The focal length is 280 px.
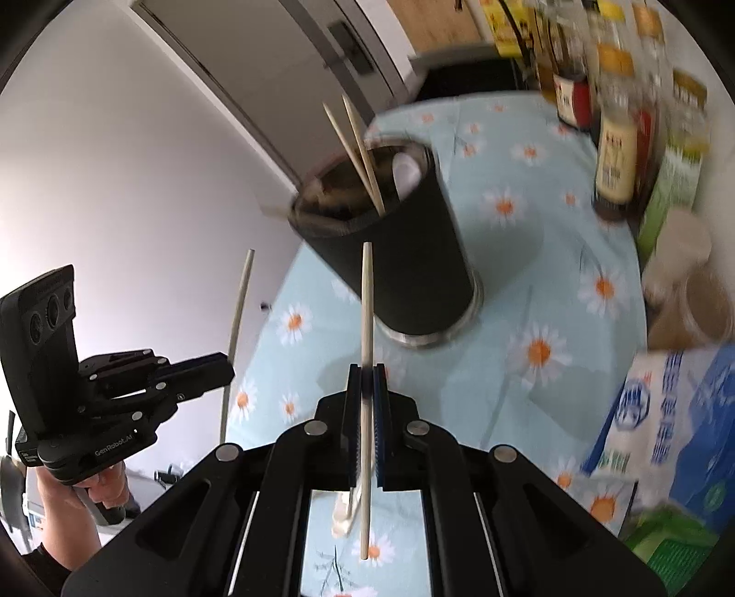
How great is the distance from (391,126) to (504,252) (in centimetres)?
44.1

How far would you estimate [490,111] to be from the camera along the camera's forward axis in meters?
0.418

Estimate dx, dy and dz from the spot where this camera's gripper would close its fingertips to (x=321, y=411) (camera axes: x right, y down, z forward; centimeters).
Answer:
(-1.6, 0.0, -3.9)

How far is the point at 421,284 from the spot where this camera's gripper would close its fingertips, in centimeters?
9.1

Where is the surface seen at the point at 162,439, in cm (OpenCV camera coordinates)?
(-100.2, 66.7, 101.2)

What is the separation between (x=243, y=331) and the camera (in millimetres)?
1535

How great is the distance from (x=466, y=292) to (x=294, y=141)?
1.494 metres

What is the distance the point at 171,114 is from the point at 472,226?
1.544 metres

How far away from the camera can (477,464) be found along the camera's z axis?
2.66 inches

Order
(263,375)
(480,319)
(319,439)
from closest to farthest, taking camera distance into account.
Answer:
1. (319,439)
2. (480,319)
3. (263,375)

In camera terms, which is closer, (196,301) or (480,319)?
(480,319)

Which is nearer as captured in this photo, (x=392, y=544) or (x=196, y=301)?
(x=392, y=544)

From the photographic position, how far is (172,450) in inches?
41.16

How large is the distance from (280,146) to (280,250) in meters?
0.661

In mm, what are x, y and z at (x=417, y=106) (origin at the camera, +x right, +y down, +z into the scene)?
(128, -479, 549)

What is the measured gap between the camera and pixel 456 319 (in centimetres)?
25.2

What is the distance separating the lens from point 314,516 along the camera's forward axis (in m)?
0.226

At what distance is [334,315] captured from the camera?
343 mm

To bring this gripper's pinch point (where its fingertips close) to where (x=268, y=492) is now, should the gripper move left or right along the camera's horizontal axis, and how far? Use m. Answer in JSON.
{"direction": "left", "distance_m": 0.023}

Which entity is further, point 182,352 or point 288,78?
point 182,352

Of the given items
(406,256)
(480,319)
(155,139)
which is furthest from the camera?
(155,139)

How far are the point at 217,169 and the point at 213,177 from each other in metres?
0.050

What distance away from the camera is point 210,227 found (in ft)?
4.207

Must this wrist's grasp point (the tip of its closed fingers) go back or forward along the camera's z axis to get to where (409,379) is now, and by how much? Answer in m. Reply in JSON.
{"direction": "forward", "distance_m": 0.132}

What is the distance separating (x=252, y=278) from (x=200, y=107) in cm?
107.7

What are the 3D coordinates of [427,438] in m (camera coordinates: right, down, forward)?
(0.018, 0.039, 0.074)

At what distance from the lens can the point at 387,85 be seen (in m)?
0.910
